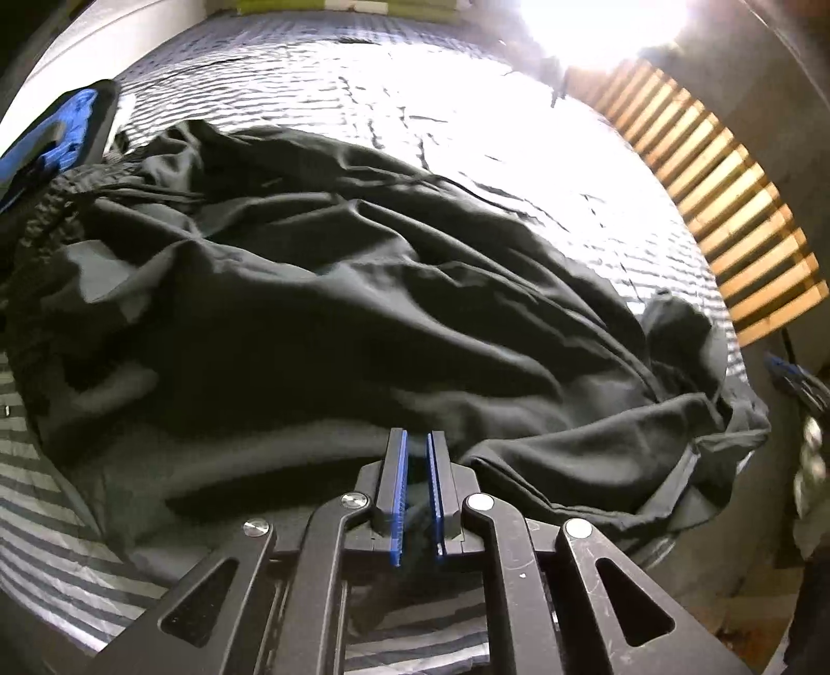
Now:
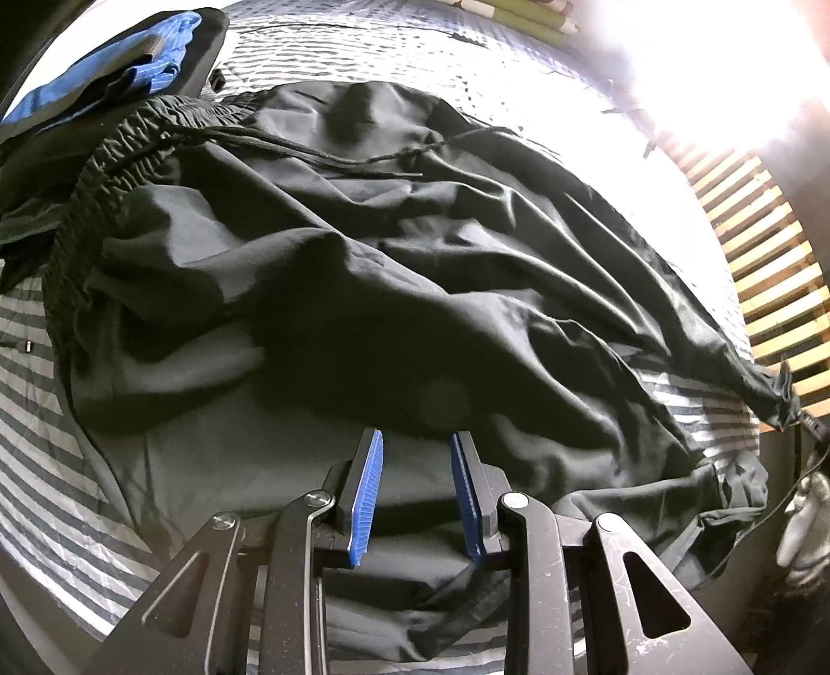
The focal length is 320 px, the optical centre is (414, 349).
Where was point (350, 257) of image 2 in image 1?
[213, 262]
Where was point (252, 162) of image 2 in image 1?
[134, 205]
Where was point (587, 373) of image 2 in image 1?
[486, 312]
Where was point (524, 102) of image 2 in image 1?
[409, 83]
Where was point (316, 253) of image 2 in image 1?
[187, 264]
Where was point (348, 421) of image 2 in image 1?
[243, 404]
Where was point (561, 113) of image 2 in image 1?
[451, 84]
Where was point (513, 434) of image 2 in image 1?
[408, 388]
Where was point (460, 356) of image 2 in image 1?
[329, 322]
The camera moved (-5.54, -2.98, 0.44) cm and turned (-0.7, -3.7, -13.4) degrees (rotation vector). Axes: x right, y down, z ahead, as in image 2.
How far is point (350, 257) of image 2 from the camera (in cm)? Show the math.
Match in image 1: (213, 262)
Lens distortion: too large to triangulate
Depth ≈ 14.9 cm
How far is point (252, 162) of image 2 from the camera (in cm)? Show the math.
Match in image 1: (134, 205)
Lens distortion: too large to triangulate
Depth ≈ 14.2 cm
